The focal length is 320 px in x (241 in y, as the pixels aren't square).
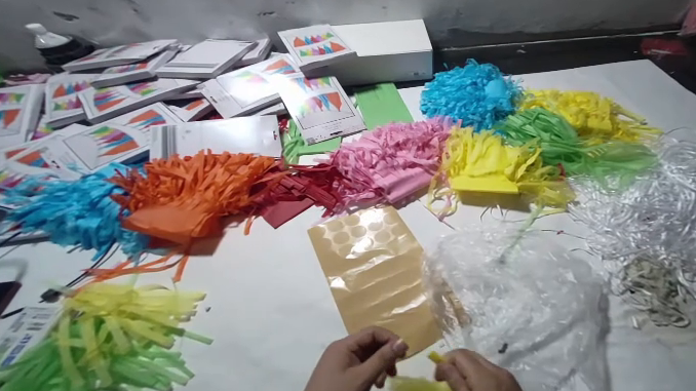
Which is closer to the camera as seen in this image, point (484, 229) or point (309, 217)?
point (484, 229)

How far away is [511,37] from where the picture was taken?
874 millimetres

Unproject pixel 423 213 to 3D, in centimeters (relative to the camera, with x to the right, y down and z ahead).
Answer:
(14.5, 4.8, 63.1)

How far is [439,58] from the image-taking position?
0.980 m

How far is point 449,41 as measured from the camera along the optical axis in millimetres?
917

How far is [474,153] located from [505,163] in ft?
0.217

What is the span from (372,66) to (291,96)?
9.35 inches

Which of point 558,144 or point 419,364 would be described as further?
point 558,144

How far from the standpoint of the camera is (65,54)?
1.041 metres

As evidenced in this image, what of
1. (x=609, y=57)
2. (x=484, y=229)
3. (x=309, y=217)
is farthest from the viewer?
(x=609, y=57)

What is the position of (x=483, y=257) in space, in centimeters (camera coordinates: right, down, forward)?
(22.3, 13.7, 54.2)

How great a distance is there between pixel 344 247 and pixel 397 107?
493 mm

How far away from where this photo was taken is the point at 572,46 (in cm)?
86.3

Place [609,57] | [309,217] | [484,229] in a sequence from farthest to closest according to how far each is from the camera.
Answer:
[609,57], [309,217], [484,229]

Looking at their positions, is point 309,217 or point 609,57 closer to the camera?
point 309,217

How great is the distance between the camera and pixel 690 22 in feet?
2.314

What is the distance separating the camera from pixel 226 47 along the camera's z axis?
0.962 m

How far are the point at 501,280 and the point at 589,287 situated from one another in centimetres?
12.4

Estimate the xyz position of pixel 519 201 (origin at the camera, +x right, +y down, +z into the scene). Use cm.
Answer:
(33.1, 2.0, 59.7)

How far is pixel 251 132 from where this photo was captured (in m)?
0.803

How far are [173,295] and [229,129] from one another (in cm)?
43.3

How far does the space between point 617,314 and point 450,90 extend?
0.651 m

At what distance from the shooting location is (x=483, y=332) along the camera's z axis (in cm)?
50.7
